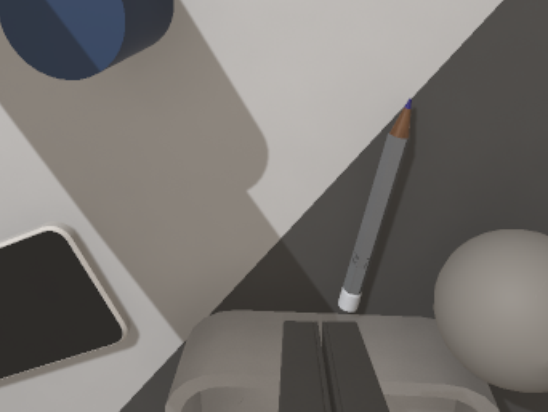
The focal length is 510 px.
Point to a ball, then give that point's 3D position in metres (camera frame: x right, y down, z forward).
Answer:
[521, 310], at (0.091, 0.038, 0.193)

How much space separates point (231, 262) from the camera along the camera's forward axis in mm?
262

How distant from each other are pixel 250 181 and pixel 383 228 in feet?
0.222

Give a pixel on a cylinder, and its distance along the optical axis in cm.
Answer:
(82, 7), 15.3 cm

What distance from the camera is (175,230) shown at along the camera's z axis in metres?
0.256

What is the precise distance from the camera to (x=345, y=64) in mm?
216

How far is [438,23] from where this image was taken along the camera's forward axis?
0.678ft

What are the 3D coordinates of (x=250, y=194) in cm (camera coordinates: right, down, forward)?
(-1.1, -0.6, 24.5)

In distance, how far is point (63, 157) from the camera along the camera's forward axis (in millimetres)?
243

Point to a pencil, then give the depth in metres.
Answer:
[375, 210], 0.234 metres

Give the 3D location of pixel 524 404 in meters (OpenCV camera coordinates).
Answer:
(0.137, 0.108, 0.290)

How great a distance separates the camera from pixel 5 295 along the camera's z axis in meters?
0.270

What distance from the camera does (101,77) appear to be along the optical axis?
22.5 centimetres

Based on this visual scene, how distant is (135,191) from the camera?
0.248 meters
